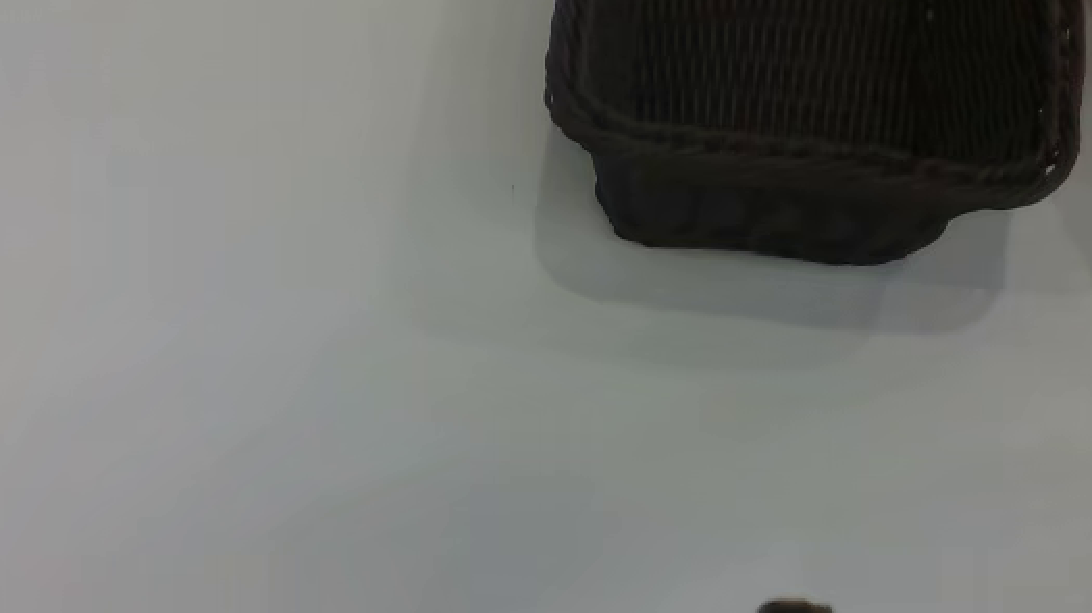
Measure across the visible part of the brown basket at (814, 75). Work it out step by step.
Actual size ≈ 19.9 cm
Edges: (548, 76), (1080, 76)
Size in the image = 1080 - 548 = 532 px
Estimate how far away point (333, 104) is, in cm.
60.1
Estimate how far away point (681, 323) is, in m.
0.547
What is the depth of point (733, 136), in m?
0.456
